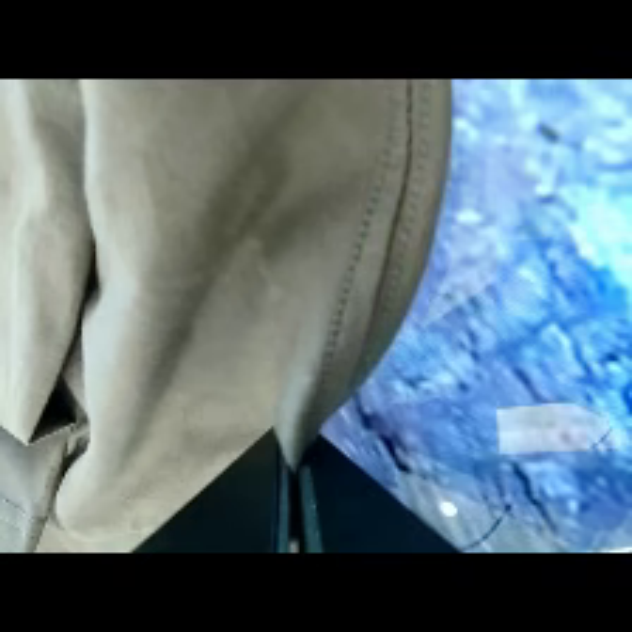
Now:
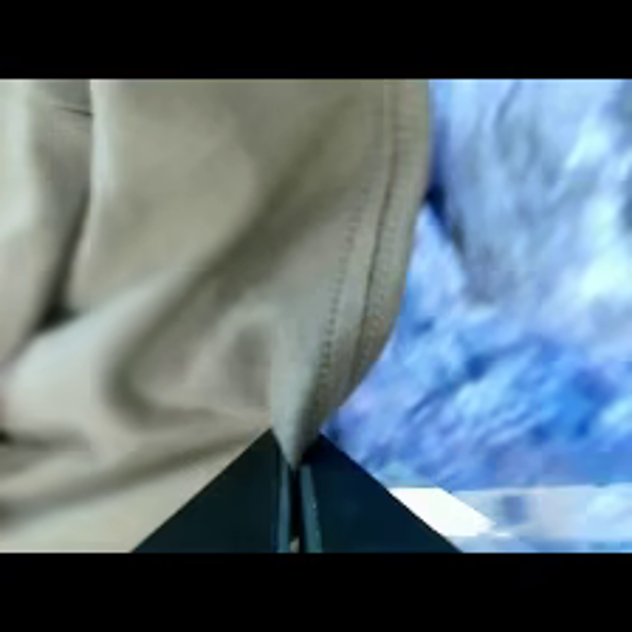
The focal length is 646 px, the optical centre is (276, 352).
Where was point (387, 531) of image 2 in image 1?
on the gripper
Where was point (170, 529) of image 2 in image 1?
on the gripper
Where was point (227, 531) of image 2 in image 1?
on the gripper
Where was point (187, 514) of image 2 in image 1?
on the gripper
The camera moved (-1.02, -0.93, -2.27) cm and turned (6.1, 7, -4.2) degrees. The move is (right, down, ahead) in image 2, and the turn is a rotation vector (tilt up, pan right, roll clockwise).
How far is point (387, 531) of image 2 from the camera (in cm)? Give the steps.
Same point in image 1: it moves with the camera, so can't triangulate
Depth: about 10.7 cm
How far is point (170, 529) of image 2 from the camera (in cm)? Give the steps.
Same point in image 1: it moves with the camera, so can't triangulate
Depth: about 10.8 cm
